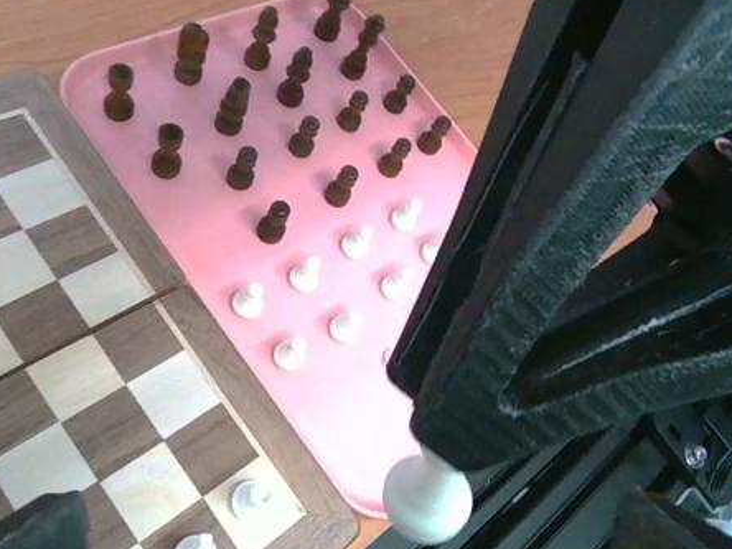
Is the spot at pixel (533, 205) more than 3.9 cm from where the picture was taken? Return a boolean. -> true
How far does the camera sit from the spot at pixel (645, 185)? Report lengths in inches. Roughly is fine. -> The camera is 3 in from the spot at pixel (645, 185).
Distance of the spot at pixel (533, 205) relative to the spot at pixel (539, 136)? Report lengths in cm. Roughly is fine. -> The distance is about 2 cm.
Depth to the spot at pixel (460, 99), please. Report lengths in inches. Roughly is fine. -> Depth: 19 in.
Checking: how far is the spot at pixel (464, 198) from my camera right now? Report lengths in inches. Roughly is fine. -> Around 5 in.
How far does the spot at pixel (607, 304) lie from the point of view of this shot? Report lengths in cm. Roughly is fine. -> Close to 12 cm.
